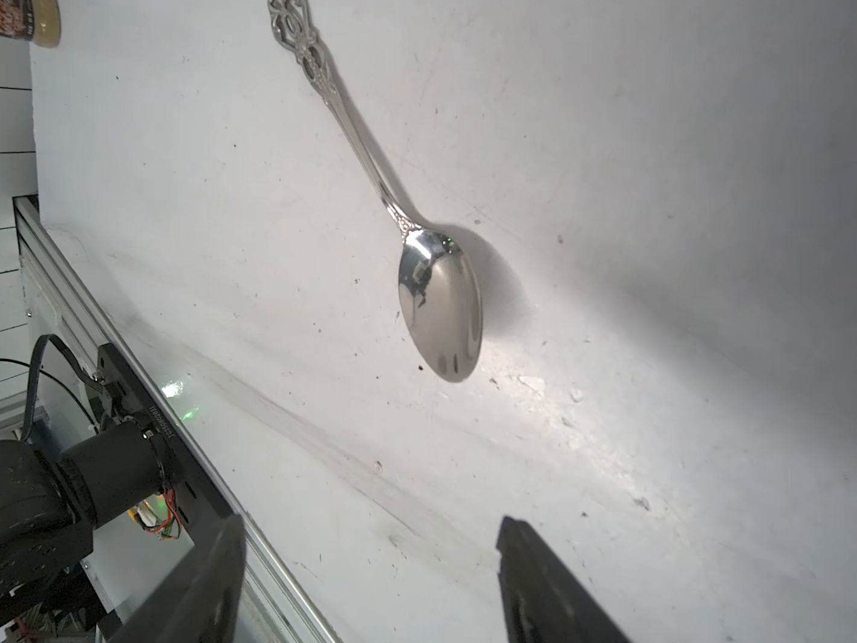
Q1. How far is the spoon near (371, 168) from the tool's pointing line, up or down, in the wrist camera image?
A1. 2.5 in up

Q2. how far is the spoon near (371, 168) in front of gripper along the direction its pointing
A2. approx. 4.0 in

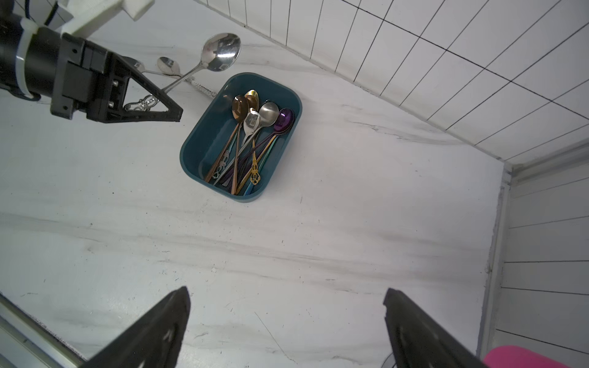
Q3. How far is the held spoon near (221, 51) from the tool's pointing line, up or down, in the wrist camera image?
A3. 4.4 in up

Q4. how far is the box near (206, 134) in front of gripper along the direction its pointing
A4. approx. 13.5 in

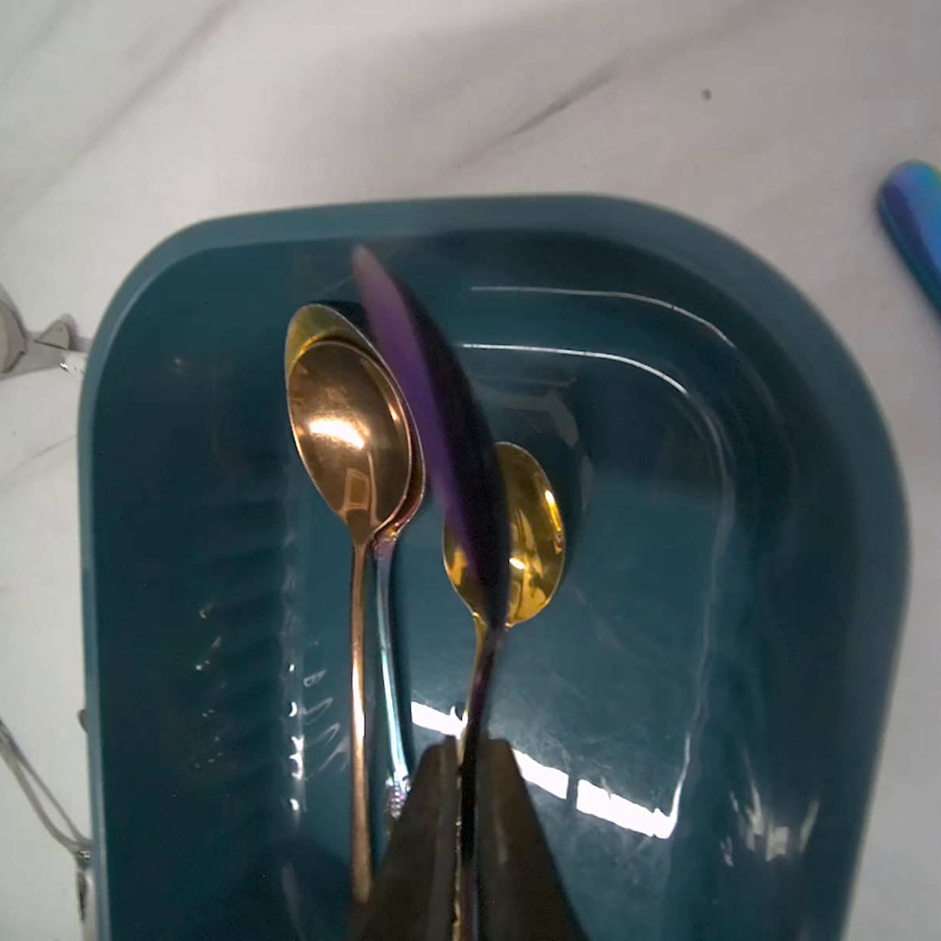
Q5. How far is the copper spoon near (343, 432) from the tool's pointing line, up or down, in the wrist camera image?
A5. 1.3 in up

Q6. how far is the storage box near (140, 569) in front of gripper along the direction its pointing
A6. approx. 2.1 in

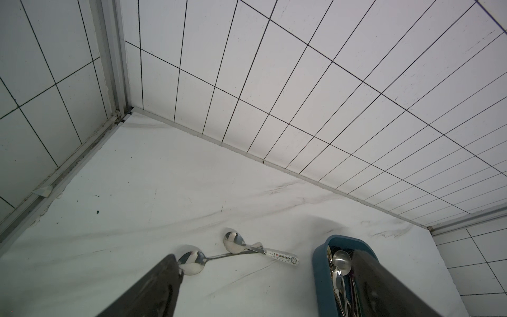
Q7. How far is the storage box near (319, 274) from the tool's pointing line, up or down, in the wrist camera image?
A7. 11.2 in down

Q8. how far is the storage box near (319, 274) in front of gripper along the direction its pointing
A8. approx. 6.7 in

